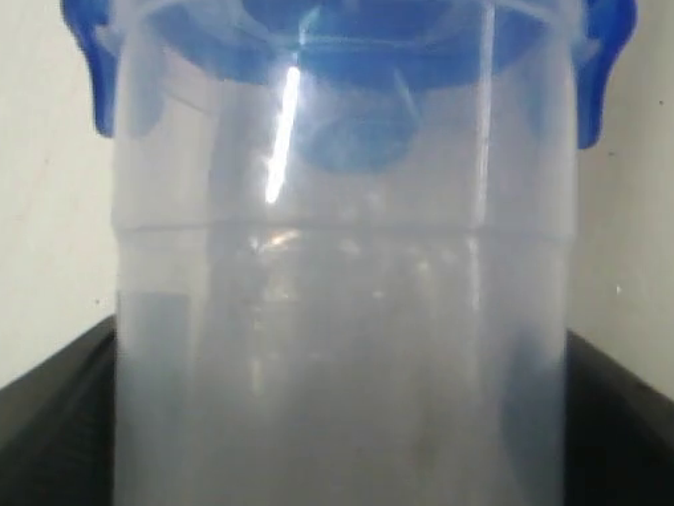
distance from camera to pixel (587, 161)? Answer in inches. approximately 5.9 inches
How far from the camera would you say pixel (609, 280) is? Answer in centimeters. approximately 14.6 centimeters
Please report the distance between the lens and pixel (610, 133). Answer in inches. approximately 5.9 inches
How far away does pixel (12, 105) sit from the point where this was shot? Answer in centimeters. approximately 16.5 centimeters
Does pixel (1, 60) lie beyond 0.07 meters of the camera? yes
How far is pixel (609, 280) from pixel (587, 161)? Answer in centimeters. approximately 2.8 centimeters
